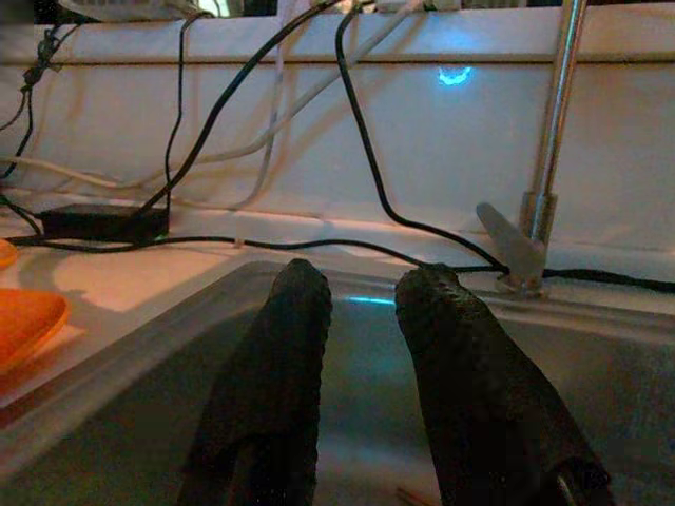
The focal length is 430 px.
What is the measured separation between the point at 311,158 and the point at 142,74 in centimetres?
22.0

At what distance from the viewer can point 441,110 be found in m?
0.400

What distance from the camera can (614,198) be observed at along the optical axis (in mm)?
391

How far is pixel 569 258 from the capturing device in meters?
0.414

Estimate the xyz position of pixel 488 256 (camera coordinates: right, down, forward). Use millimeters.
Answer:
(146, 8, 409)

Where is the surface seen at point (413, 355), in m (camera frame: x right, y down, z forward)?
(0.016, 0.022, 0.087)

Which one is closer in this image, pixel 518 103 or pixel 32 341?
pixel 32 341

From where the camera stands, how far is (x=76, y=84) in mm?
516

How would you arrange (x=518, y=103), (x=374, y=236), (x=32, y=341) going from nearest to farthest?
(x=32, y=341) < (x=518, y=103) < (x=374, y=236)

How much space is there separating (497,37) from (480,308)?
360 millimetres

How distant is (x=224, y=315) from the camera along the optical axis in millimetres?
345

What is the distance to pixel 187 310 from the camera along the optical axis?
342mm

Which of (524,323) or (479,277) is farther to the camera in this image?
(479,277)

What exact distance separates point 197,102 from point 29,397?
1.097ft

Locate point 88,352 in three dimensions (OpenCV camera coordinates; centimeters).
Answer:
(-16.2, 6.8, 27.7)

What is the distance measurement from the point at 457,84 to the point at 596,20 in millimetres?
114

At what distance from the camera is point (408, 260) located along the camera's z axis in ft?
1.434

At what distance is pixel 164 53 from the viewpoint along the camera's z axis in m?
0.462

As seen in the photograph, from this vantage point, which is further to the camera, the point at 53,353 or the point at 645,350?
the point at 645,350

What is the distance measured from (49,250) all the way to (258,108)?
0.911 feet

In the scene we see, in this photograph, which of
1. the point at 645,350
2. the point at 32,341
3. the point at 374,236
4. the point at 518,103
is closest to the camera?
the point at 32,341

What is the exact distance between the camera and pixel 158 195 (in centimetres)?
46.0

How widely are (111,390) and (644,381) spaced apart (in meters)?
0.376
